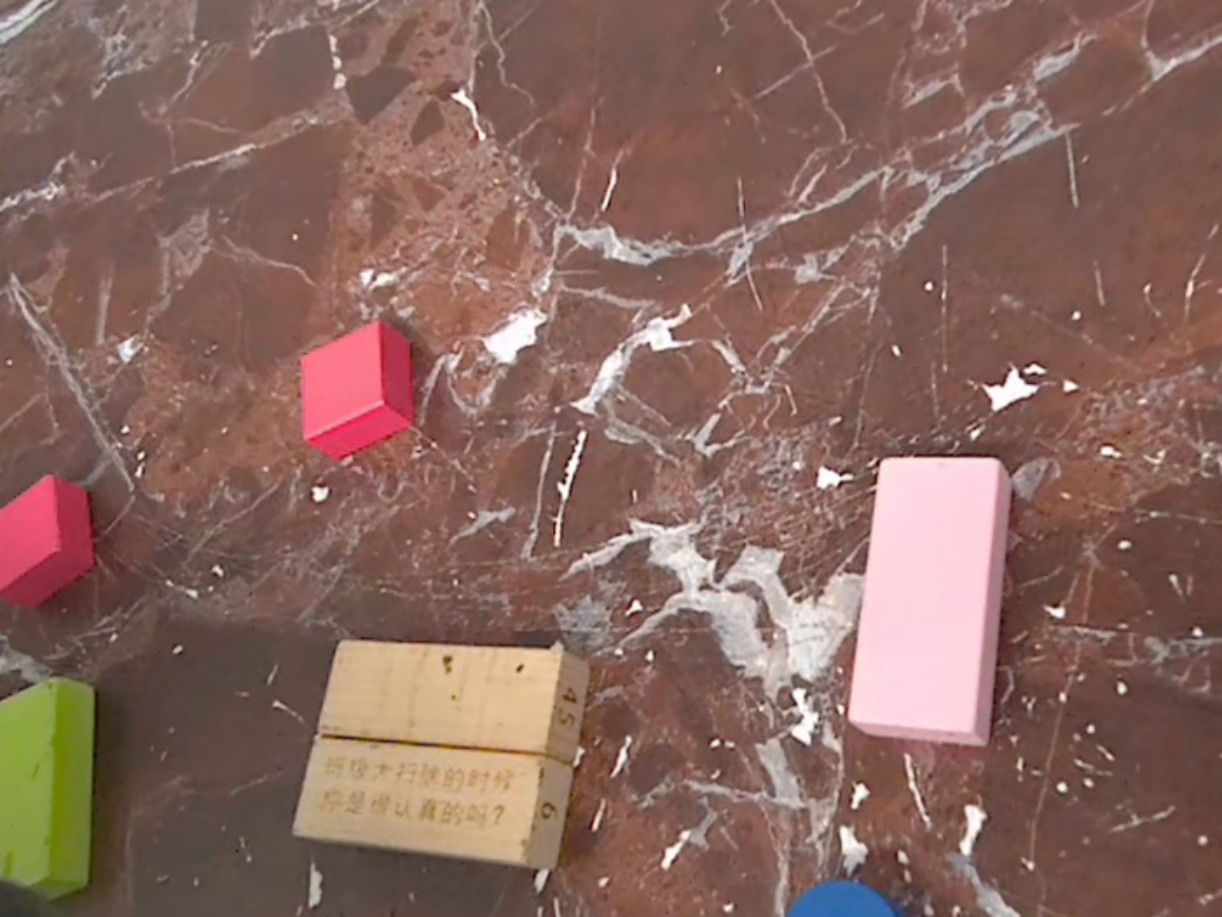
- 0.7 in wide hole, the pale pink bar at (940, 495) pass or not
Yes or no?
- No.
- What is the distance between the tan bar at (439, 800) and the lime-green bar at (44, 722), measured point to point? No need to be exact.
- Roughly 6 in.
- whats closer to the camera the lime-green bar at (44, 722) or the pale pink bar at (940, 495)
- The closer one is the pale pink bar.
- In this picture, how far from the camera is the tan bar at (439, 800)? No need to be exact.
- The camera is 12 in from the tan bar at (439, 800).
